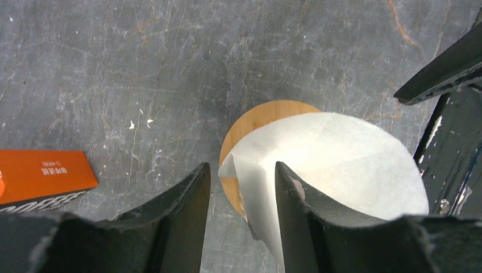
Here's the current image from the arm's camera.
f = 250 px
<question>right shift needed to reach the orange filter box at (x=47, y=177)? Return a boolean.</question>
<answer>false</answer>
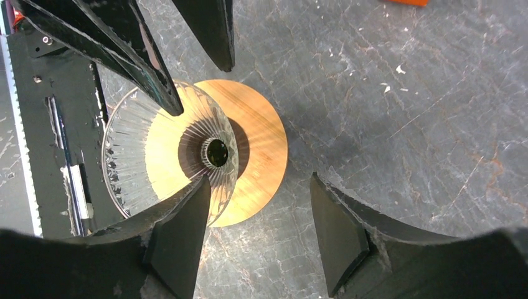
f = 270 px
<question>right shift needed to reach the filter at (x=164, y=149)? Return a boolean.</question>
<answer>false</answer>
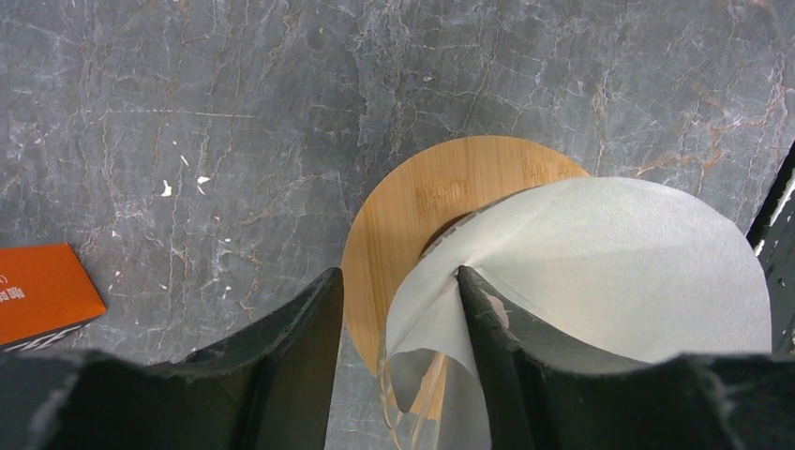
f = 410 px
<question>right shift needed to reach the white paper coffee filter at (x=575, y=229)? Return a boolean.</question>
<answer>true</answer>
